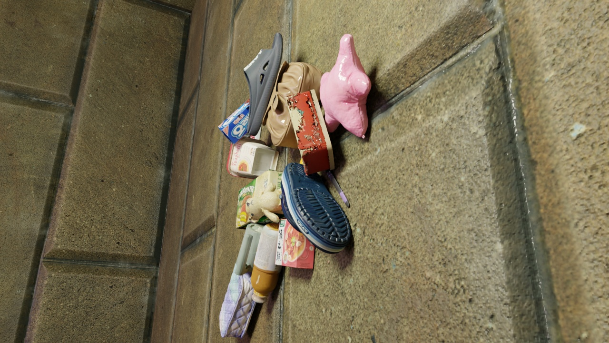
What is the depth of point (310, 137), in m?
0.861
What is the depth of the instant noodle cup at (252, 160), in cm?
121.7
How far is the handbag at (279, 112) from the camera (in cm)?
103.8
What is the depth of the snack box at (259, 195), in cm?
116.5
